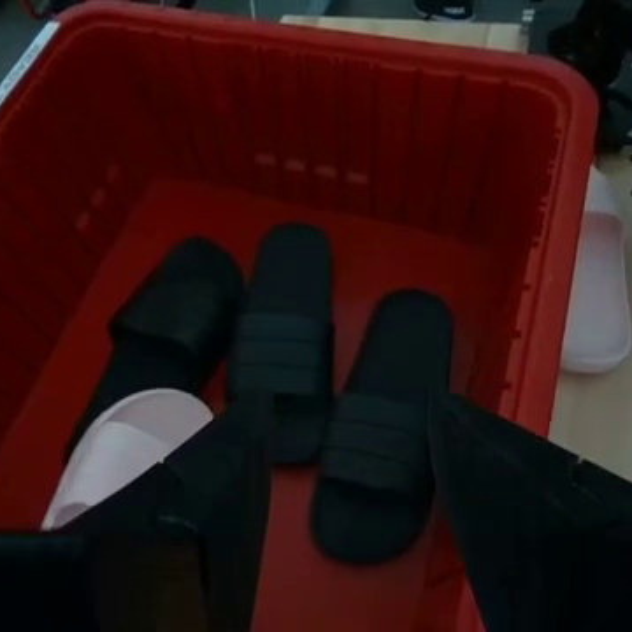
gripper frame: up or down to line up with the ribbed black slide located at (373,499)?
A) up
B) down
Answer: B)
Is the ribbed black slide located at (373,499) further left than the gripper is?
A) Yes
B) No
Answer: B)
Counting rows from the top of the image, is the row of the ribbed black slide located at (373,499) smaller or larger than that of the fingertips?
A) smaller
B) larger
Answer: B)
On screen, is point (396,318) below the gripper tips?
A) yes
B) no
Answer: B)
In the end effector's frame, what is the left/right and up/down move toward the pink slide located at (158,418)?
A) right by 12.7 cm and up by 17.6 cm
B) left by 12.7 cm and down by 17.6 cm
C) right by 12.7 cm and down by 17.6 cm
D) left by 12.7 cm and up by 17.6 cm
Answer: B)
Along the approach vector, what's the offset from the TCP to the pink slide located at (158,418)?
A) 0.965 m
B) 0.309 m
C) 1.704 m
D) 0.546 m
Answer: B)
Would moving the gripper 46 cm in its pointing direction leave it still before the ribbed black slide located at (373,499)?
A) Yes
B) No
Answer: B)
